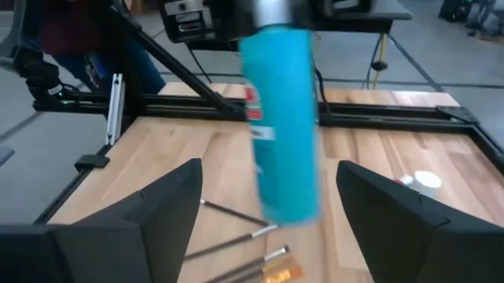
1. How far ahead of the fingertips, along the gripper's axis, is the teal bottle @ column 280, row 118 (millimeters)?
Approx. 75 millimeters
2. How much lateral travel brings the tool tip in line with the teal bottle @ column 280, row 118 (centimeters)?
1.0 centimeters right
